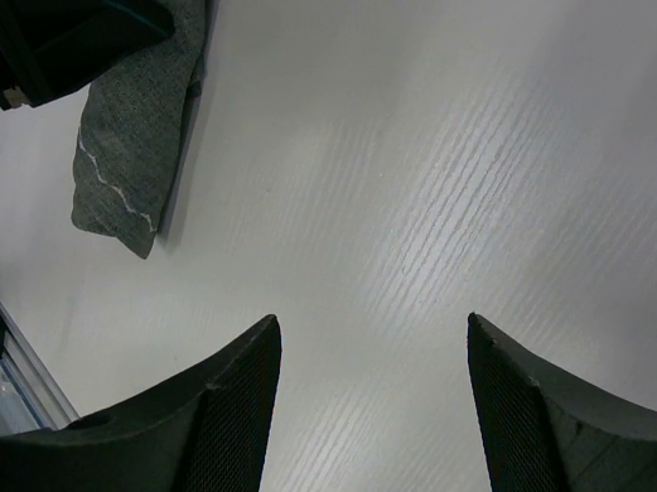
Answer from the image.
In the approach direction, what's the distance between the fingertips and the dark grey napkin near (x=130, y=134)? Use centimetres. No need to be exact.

It's 17 centimetres.

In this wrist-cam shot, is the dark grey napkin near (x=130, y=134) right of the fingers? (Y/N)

N.

